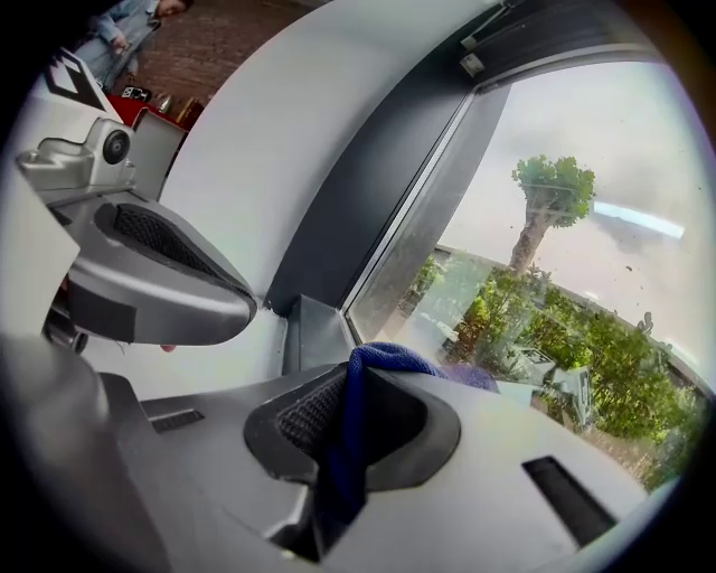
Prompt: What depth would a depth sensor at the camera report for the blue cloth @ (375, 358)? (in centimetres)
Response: 9.8

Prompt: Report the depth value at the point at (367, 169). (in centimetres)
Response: 21.2

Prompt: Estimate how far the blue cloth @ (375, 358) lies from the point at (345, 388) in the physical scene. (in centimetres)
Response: 2.7

